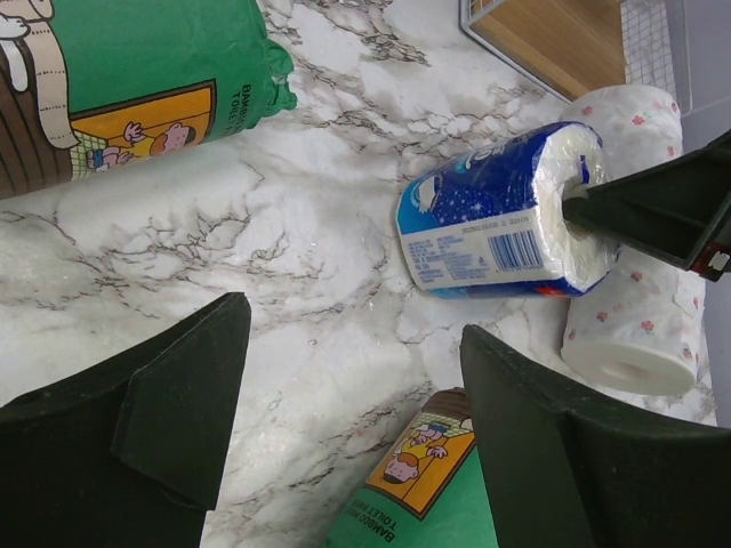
| the spot at pixel <337, 453> → the spot at pixel <263, 510> length (centimetres) | 5.4 |
| foreground pick, the spot at pixel <478, 442> vs the spot at pixel <671, 139> | spot at pixel <478, 442> |
| estimated depth of the spot at pixel <337, 453> (centimetres) | 28.0 |
